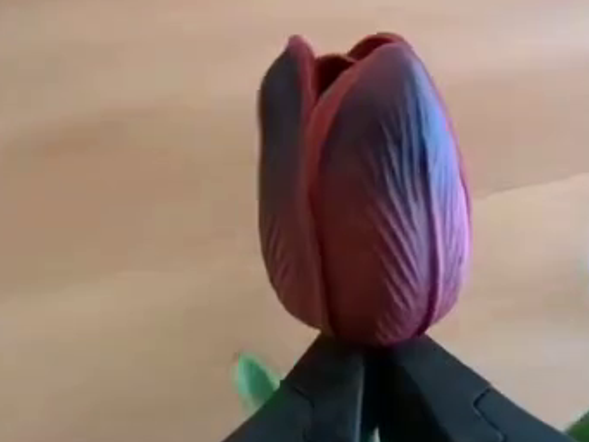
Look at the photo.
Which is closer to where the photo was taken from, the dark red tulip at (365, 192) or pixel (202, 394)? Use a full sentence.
Of the dark red tulip at (365, 192) and pixel (202, 394), the one in front from the camera's view is the dark red tulip at (365, 192).
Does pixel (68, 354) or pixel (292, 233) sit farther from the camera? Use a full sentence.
Out of pixel (68, 354) and pixel (292, 233), the one further from the camera is pixel (68, 354).
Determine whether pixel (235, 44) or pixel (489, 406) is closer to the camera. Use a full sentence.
In the comparison between pixel (235, 44) and pixel (489, 406), the closer to the camera is pixel (489, 406).
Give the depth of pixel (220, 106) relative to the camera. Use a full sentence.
The distance from the camera to pixel (220, 106) is 0.206 meters.
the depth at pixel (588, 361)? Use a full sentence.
From the viewpoint of this photo, pixel (588, 361) is 0.216 meters away.
